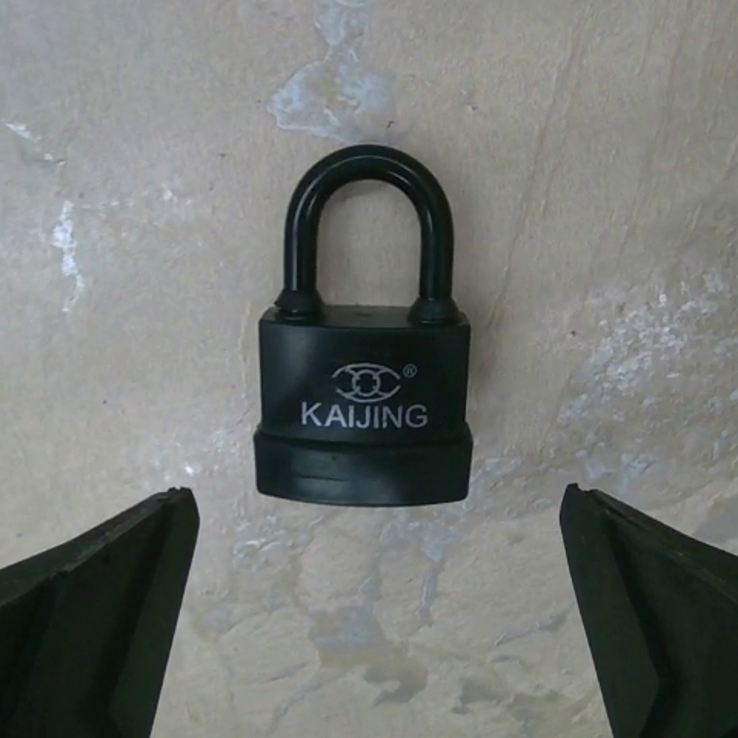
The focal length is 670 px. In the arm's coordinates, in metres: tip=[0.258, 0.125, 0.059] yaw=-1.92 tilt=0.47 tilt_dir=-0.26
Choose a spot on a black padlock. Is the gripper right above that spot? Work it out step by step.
Black padlock: at (365, 434)
Going straight down, the gripper lands at: (384, 453)
Error right in the picture ≈ -0.005 m
Error up in the picture ≈ 0.005 m
Picture right, in the arm's axes = (cos(yaw), sin(yaw)) = (cos(-1.92), sin(-1.92)) = (-0.342, -0.940)
Picture up, in the arm's axes = (-sin(yaw), cos(yaw)) = (0.940, -0.342)
Move = error right × picture right + error up × picture up = -0.005 × (-0.342, -0.940) + 0.005 × (0.940, -0.342) = (0.006, 0.003) m
Goal = tip + move = (0.258, 0.125) + (0.006, 0.003) = (0.264, 0.128) m
Length of the move = √(0.006² + 0.003²) = 0.007 m
Lined up (within 0.02 m)? 0.007 < 0.02, so yes
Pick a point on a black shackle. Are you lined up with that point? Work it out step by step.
Black shackle: at (360, 162)
Going straight down, the gripper lands at: (384, 453)
Error right in the picture ≈ -0.006 m
Error up in the picture ≈ 0.070 m
Picture right, in the arm's axes = (cos(yaw), sin(yaw)) = (cos(-1.92), sin(-1.92)) = (-0.342, -0.940)
Picture up, in the arm's axes = (-sin(yaw), cos(yaw)) = (0.940, -0.342)
Move = error right × picture right + error up × picture up = -0.006 × (-0.342, -0.940) + 0.070 × (0.940, -0.342) = (0.068, -0.018) m
Goal = tip + move = (0.258, 0.125) + (0.068, -0.018) = (0.326, 0.107) m
Length of the move = √(0.068² + (-0.018)²) = 0.070 m
Lined up (within 0.02 m)? 0.070 ≥ 0.02, so no
